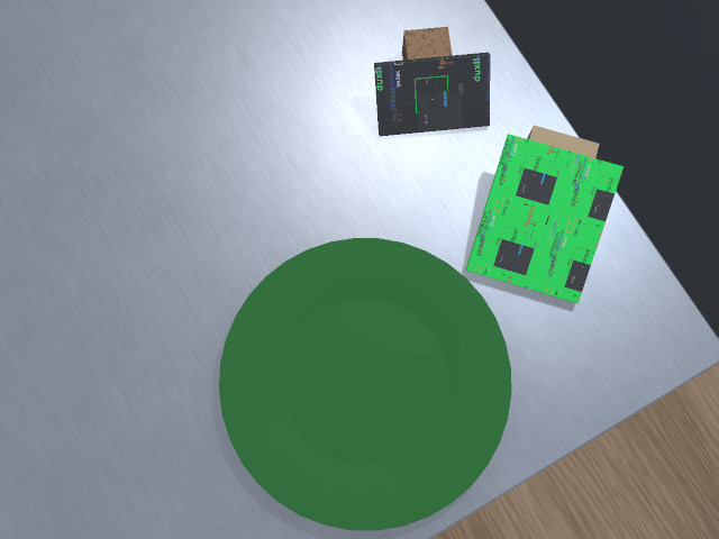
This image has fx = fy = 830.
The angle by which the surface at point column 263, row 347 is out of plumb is 77°.
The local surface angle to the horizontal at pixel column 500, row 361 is 11°.
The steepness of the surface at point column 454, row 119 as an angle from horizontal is 43°.
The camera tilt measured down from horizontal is 76°.
